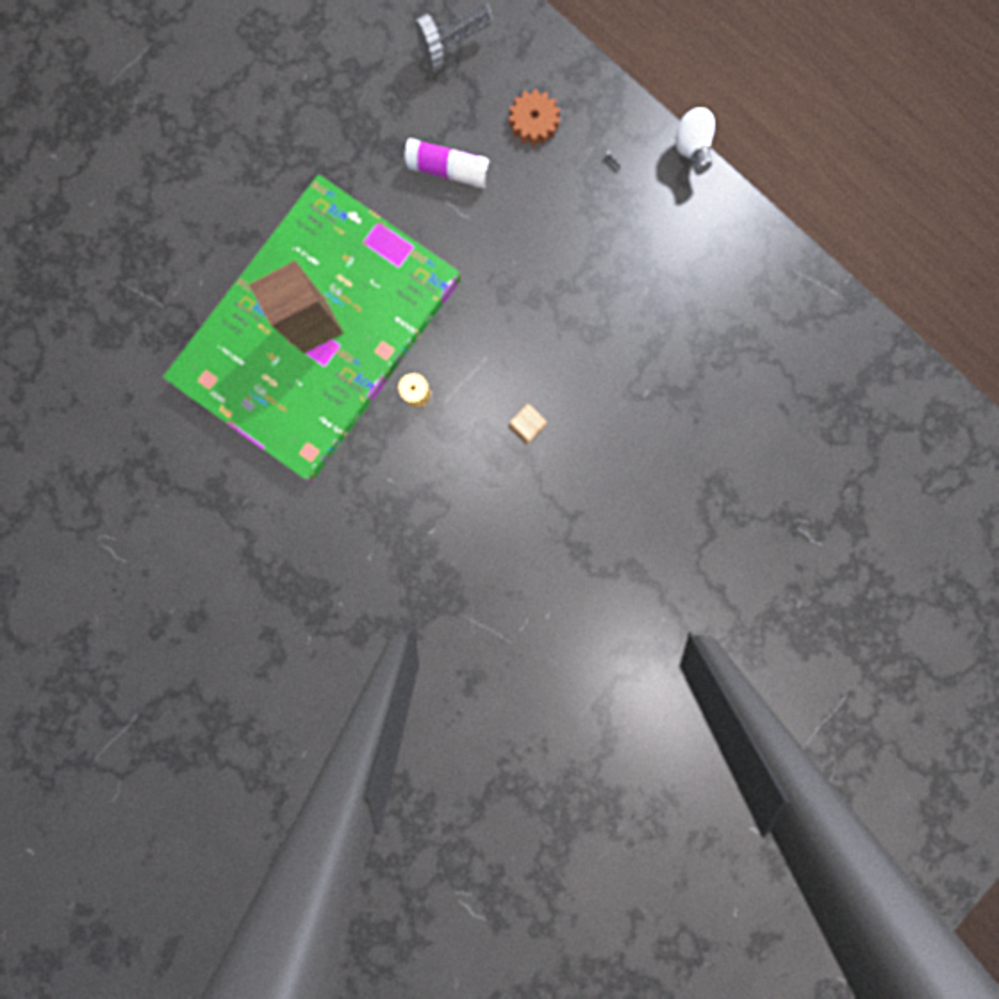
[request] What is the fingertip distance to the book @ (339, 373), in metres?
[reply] I estimate 0.281 m.
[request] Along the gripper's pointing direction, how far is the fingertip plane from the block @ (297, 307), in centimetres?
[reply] Approx. 21.5 cm.
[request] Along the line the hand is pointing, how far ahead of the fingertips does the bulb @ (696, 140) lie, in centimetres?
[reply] Approx. 32.7 cm.
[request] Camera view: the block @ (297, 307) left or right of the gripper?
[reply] The answer is left.
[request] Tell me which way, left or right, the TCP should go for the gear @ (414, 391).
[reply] Left, no doubt.
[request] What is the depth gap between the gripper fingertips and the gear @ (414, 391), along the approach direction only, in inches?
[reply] 9.0 in from the fingertips.
